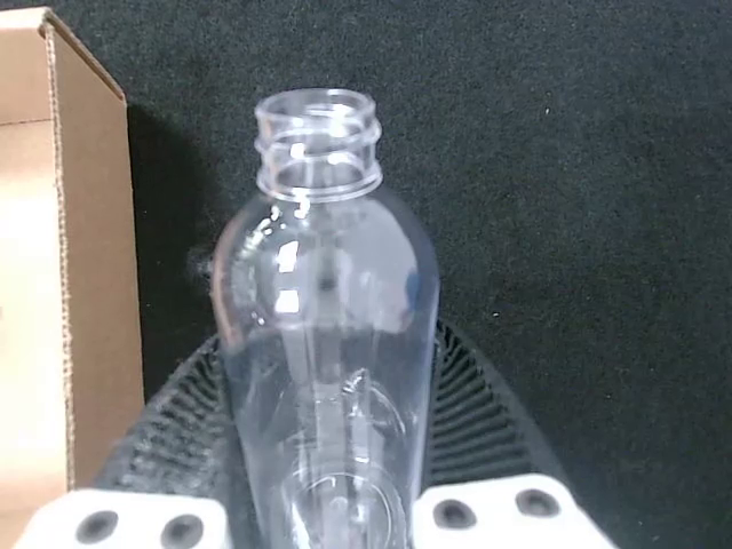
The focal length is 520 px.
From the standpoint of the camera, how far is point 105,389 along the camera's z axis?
149 millimetres

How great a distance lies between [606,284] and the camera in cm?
18.1

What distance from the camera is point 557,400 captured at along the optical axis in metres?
0.175

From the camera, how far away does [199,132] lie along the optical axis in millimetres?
195

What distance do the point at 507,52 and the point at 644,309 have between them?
0.351ft

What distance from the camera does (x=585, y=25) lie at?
200 mm

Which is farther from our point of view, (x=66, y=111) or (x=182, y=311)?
(x=182, y=311)

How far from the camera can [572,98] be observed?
19.4 cm

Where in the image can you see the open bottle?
(332, 320)

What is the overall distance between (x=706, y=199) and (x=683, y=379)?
64 millimetres

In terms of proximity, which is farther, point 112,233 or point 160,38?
point 160,38

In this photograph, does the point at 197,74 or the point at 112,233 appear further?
the point at 197,74

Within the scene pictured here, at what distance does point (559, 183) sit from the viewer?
188mm

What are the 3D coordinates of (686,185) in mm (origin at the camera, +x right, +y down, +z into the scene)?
(118, -30, 186)

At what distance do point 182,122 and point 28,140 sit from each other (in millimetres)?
58

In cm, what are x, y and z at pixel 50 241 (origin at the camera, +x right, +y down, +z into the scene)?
(-11.1, -1.0, 18.8)

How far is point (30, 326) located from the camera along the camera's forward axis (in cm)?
18.3

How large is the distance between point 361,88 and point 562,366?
0.124m
